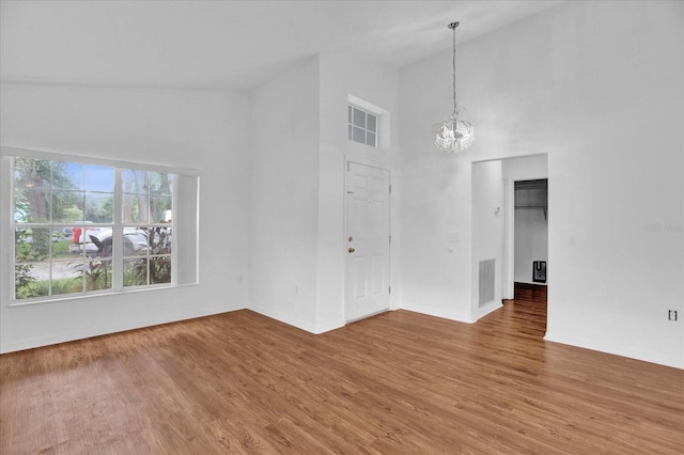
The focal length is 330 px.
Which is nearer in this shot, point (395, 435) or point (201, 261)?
point (395, 435)

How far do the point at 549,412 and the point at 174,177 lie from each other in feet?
16.0

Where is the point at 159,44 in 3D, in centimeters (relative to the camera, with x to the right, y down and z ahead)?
(-173, -174, 312)

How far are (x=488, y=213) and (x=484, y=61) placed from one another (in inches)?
85.3

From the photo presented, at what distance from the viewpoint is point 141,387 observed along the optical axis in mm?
2691

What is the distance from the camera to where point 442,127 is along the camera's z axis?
13.0ft

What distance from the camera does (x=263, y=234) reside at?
16.3ft

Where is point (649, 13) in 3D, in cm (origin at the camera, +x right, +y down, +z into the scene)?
(302, -211, 324)

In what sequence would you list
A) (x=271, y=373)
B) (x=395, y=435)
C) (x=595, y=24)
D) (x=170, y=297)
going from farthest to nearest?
1. (x=170, y=297)
2. (x=595, y=24)
3. (x=271, y=373)
4. (x=395, y=435)

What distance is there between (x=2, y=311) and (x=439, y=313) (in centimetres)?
509

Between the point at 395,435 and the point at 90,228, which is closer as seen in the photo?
the point at 395,435

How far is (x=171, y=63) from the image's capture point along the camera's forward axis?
3584 mm

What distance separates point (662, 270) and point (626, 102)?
1716mm

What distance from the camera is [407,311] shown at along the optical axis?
5062 mm

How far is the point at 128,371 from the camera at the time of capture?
298 cm

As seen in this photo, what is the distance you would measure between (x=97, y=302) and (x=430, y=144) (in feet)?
15.8

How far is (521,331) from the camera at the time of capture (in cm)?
411

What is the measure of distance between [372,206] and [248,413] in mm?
3161

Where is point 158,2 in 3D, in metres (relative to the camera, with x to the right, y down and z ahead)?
(-1.41, -1.73, 2.54)

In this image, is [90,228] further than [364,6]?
Yes

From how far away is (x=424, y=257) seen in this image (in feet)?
16.2

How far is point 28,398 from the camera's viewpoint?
250 centimetres

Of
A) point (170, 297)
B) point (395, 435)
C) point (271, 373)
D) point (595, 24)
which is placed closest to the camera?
point (395, 435)
